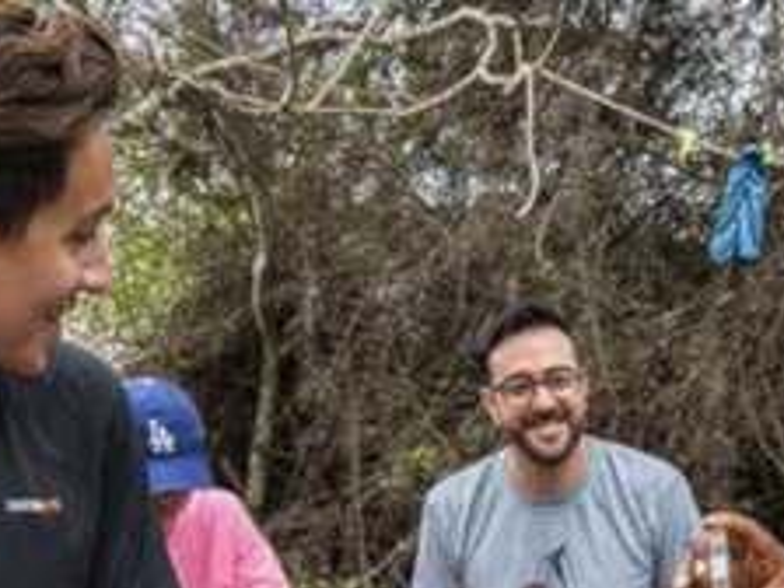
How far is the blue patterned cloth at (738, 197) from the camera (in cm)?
450.4
